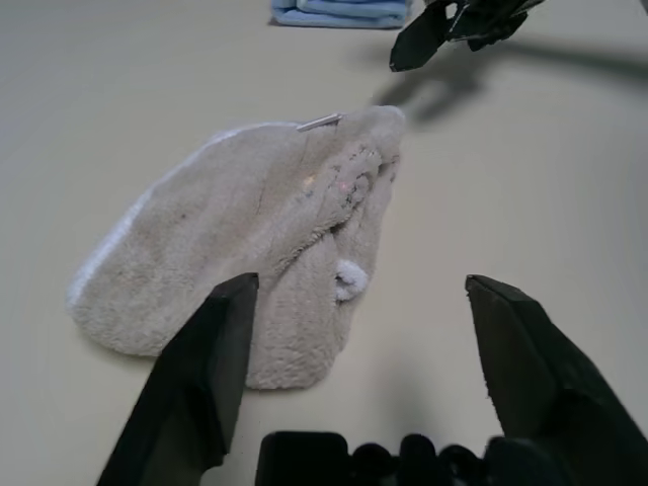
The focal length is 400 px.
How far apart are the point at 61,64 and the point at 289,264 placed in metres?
0.43

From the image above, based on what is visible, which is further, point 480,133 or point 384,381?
point 480,133

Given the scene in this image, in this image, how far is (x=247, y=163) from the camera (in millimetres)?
227

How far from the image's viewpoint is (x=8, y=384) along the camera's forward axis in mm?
186

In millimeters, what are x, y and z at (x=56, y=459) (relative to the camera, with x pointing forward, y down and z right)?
(163, 87, -111)

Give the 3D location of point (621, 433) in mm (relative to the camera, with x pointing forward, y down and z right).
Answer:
(68, 32, 51)

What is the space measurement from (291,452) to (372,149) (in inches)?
7.37

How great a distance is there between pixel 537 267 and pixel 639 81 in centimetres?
26.9

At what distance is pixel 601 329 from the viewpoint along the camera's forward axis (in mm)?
193

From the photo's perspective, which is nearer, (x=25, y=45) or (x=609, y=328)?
(x=609, y=328)

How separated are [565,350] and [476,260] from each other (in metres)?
0.14

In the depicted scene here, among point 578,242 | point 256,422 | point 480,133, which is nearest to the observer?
point 256,422

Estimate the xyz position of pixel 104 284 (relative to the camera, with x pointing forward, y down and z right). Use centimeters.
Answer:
(20.8, 1.8, -11.5)

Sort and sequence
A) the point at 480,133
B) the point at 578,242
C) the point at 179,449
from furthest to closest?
the point at 480,133 → the point at 578,242 → the point at 179,449

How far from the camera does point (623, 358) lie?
0.599 feet

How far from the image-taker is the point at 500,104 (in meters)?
0.34

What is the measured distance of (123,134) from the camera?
0.33m

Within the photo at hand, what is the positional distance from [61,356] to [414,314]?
17.7 centimetres

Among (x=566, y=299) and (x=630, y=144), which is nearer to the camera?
(x=566, y=299)

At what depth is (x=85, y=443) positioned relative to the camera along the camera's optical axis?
16.6 centimetres

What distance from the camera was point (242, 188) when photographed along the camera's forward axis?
217 millimetres

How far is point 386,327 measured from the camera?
0.653ft

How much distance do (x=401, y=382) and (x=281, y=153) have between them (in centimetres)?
13.7
